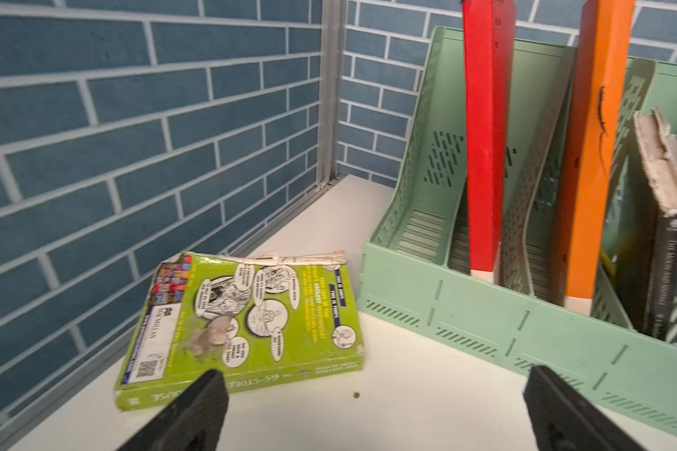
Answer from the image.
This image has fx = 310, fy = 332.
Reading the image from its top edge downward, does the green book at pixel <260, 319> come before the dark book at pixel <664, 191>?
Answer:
no
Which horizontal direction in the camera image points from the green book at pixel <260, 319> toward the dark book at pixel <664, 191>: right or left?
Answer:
right
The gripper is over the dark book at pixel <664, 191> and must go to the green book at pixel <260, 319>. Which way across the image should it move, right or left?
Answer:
left
